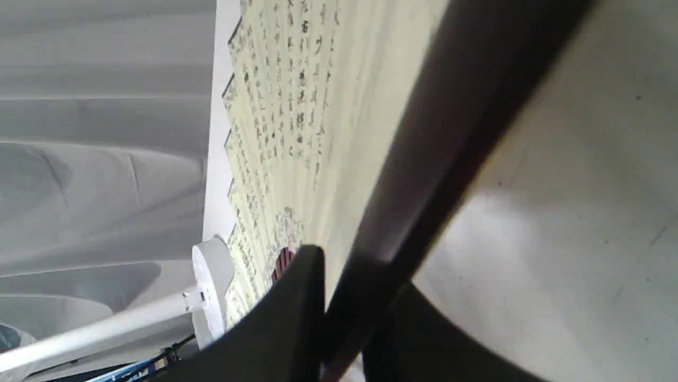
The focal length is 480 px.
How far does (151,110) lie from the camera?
1.461 meters

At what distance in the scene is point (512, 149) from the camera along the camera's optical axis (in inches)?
5.98

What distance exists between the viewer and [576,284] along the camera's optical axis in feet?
0.486

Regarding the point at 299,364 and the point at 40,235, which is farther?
the point at 40,235

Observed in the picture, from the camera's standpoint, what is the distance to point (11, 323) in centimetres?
220.8

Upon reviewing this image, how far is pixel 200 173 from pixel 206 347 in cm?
189.7

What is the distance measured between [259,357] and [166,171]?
1866 mm

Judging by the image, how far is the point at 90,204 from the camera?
1.865m

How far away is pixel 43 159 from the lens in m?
1.583

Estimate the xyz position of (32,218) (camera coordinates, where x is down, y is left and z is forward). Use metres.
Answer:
(0.195, 1.149, 1.792)

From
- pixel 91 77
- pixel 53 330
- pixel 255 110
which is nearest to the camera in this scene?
pixel 255 110

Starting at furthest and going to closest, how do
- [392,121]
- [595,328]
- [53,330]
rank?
[53,330], [392,121], [595,328]

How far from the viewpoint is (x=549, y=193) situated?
143 mm

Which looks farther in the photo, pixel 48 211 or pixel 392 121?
pixel 48 211

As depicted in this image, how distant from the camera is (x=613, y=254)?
0.132 meters

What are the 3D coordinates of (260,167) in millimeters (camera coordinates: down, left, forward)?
(1, 69, 402)

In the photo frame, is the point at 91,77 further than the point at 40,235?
No

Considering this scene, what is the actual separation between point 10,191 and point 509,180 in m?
1.882

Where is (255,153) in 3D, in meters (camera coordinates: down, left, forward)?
(-0.011, 0.075, 0.409)

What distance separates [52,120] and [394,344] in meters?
1.531

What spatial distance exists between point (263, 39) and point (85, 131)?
1.324 m

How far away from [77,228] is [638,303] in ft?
7.079

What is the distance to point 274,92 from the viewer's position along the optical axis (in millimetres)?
336
